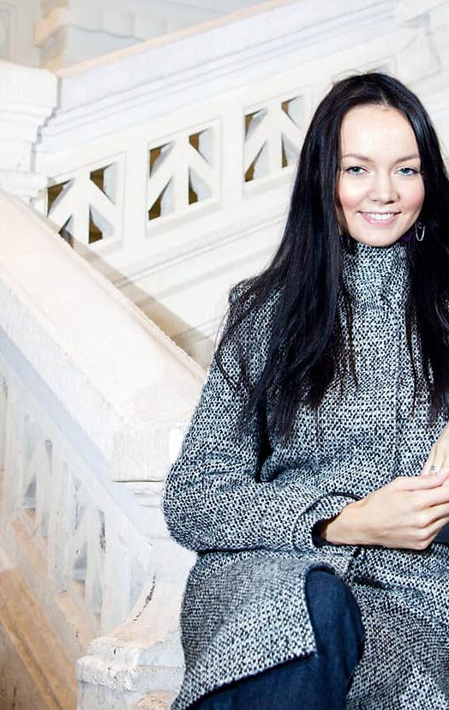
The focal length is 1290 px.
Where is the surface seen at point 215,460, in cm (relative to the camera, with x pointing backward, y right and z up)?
(-183, -1, -15)

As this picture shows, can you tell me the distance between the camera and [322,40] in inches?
161

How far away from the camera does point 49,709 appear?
2.58m

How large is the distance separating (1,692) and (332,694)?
146 cm

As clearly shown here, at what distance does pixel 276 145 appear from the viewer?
13.3 feet

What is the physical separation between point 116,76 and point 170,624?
81.3 inches

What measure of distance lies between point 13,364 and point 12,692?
0.70 metres

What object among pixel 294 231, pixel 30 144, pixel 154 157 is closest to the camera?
pixel 294 231

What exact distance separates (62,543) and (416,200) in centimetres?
111

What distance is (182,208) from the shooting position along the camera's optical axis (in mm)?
3897

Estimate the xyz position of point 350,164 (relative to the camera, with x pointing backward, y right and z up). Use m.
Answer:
(-1.95, 0.19, 0.29)

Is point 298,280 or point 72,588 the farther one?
point 72,588

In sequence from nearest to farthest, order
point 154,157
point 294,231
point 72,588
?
point 294,231, point 72,588, point 154,157

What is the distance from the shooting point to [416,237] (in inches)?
78.5

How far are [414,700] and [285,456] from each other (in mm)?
395

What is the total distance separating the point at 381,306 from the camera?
76.4 inches

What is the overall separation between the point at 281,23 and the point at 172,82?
0.42 metres

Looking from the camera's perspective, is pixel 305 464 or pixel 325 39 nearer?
pixel 305 464

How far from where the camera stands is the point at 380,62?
423cm

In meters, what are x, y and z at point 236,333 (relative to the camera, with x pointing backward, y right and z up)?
(-1.97, 0.02, 0.03)

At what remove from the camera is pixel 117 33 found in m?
5.60

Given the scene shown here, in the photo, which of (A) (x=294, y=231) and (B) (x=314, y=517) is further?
(A) (x=294, y=231)

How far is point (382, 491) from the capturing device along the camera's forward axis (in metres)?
1.67
